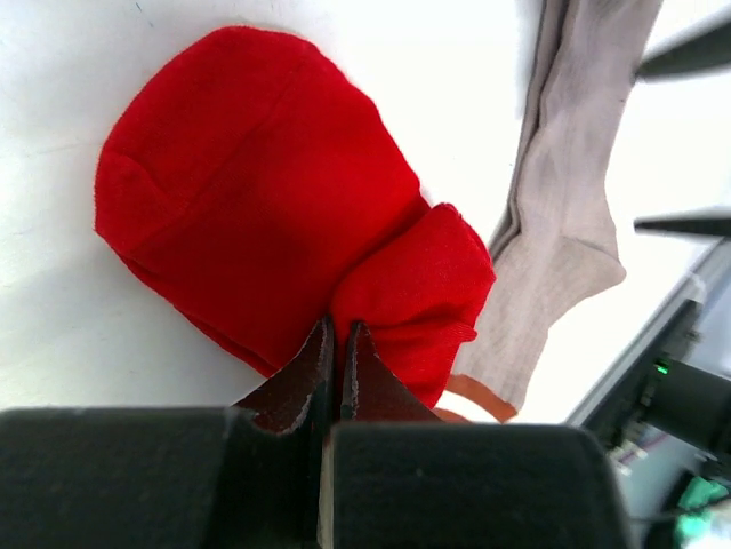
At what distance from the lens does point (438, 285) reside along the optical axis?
147 mm

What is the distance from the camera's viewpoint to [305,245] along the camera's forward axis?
0.448 ft

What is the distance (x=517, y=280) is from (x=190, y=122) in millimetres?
160

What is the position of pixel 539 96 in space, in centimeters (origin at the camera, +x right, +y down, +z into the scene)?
(7.8, -8.0, 19.7)

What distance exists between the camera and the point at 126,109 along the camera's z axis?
10.5 centimetres

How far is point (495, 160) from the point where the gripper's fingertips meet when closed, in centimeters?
10.5

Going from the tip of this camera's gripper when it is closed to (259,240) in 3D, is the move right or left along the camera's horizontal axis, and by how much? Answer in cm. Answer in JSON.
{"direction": "left", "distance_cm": 2.4}

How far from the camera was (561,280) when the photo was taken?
0.24m

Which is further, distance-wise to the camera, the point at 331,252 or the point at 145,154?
the point at 331,252

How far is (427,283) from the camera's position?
0.477 ft

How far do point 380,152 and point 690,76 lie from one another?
95 mm

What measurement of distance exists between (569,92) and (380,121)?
114 mm

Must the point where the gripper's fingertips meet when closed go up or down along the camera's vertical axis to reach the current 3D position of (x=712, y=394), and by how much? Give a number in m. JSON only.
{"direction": "down", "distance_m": 0.077}

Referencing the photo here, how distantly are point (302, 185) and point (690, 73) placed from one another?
0.12m

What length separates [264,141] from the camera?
0.12 metres

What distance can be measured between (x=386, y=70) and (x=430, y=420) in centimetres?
11.7

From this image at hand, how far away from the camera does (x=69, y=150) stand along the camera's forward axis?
10.1cm

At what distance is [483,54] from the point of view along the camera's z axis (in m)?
0.17

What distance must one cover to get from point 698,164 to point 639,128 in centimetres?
13.1

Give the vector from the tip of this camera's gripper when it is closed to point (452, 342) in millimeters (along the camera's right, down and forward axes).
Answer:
(36, 5, 3)

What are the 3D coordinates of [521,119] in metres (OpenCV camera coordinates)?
(0.071, -0.071, 0.199)

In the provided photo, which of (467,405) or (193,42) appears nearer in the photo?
(193,42)

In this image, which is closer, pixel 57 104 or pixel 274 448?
pixel 274 448

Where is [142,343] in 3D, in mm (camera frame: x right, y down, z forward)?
(-62, 18, 123)

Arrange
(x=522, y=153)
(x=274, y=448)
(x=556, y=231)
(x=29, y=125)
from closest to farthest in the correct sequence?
(x=274, y=448) → (x=29, y=125) → (x=522, y=153) → (x=556, y=231)

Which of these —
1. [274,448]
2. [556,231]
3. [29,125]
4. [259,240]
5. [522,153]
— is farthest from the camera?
[556,231]

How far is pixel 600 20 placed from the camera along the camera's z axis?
19.8 centimetres
